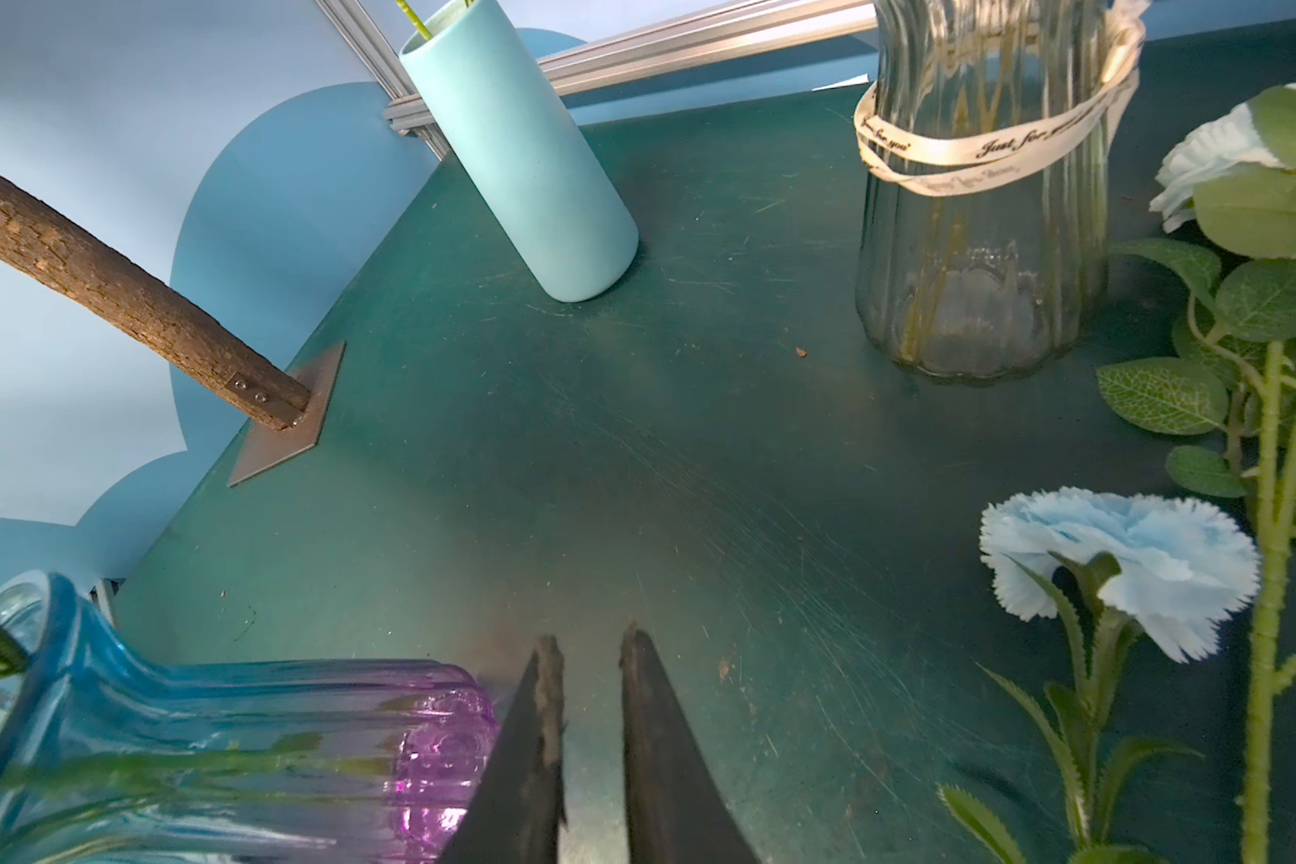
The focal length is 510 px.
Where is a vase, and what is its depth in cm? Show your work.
Location: (497, 108)
Edge pixels: (472, 180), (571, 117)
Size in the image = √((571 − 472)² + (180 − 117)²) = 117 px
True size ≈ 8.2 cm
Depth = focal length × true size / size in the image = 510 × 8.2 / 117 = 35.7 cm
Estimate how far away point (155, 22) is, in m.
0.596
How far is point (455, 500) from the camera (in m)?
0.411
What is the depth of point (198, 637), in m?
0.482
